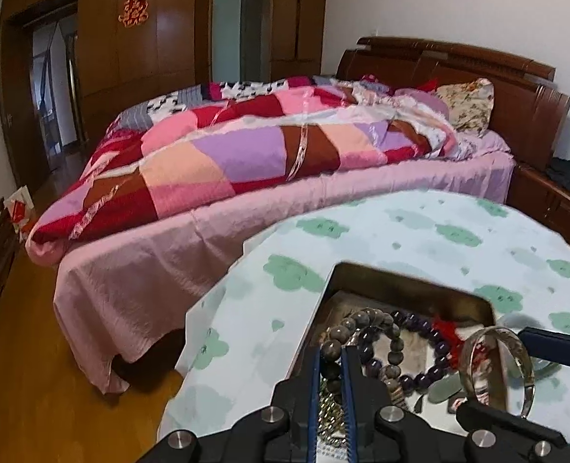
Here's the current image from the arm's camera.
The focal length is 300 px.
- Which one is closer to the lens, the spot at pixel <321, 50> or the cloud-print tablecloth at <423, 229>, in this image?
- The cloud-print tablecloth at <423, 229>.
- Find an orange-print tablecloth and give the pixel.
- Not in this picture.
